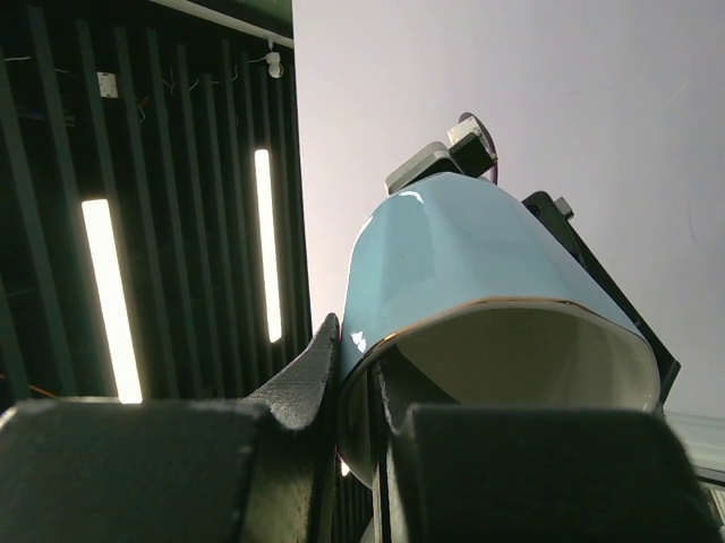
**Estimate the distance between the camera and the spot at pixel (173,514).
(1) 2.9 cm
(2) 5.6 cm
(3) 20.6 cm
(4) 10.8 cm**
(1) 2.9 cm

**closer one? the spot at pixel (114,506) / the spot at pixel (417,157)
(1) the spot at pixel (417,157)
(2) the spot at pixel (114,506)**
(2) the spot at pixel (114,506)

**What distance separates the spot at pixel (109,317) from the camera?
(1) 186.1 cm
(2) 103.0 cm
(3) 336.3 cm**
(1) 186.1 cm

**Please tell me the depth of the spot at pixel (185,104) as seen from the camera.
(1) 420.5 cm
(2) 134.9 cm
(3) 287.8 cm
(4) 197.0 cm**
(4) 197.0 cm

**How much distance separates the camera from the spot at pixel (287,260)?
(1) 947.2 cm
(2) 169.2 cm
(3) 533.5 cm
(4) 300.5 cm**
(4) 300.5 cm

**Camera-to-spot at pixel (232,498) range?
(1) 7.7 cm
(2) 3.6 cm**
(2) 3.6 cm

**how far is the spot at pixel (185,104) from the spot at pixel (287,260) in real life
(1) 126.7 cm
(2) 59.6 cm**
(1) 126.7 cm

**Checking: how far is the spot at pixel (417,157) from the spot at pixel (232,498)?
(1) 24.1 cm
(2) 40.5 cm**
(1) 24.1 cm

